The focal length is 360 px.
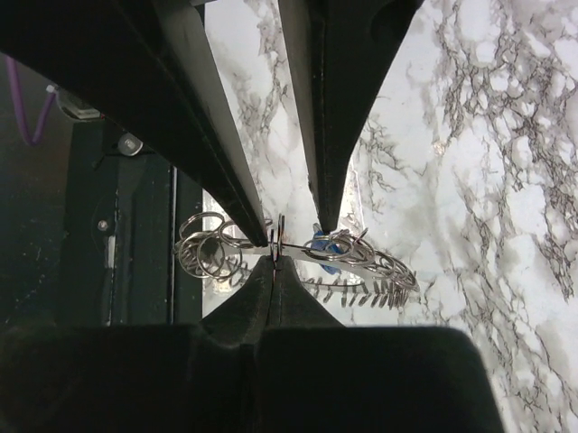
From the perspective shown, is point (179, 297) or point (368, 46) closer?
point (368, 46)

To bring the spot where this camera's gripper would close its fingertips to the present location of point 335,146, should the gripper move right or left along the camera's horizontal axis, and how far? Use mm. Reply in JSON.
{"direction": "right", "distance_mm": 17}

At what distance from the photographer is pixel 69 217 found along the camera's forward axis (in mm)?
406

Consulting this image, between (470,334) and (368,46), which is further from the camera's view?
(470,334)

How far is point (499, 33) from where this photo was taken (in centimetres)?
43.7

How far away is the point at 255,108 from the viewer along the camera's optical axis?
430 millimetres

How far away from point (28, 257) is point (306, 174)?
330mm

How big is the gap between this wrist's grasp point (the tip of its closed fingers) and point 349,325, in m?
0.241

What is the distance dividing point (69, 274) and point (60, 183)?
11.2 cm

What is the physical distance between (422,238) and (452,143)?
0.390 ft

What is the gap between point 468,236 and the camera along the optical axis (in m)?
0.378

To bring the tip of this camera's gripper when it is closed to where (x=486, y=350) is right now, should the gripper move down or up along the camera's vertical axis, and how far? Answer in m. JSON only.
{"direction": "down", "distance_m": 0.112}

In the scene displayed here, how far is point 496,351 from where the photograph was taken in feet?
1.146

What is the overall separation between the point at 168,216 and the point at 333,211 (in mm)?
329

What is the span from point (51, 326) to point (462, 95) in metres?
0.534

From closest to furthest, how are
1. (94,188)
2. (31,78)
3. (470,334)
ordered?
1. (470,334)
2. (94,188)
3. (31,78)

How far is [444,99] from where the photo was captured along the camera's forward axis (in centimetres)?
41.9

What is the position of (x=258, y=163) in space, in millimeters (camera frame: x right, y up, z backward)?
(-38, 64, -412)

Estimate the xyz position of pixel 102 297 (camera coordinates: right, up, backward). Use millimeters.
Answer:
(-205, -86, -382)

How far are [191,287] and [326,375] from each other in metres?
0.375

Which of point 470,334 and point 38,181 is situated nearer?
point 470,334

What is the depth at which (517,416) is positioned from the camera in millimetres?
334

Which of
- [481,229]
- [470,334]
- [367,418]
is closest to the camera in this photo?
[367,418]

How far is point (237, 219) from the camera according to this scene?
108 millimetres

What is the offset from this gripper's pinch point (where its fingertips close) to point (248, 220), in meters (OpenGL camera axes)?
(-0.007, 0.019, 0.040)

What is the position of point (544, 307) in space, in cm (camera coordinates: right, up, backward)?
(25.7, -9.0, -35.7)

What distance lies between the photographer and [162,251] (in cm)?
39.4
